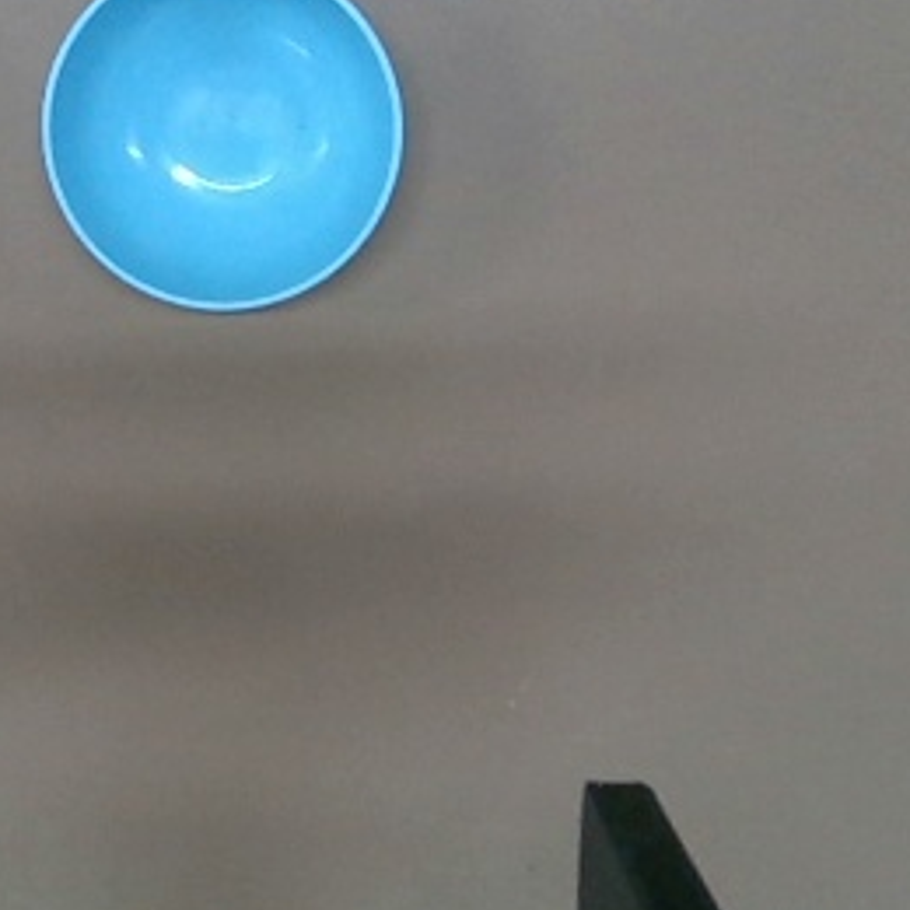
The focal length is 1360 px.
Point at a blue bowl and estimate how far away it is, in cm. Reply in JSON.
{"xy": [218, 99], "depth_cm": 54.3}
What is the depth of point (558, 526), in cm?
58.8
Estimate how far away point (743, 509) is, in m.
0.583
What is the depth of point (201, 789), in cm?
61.9
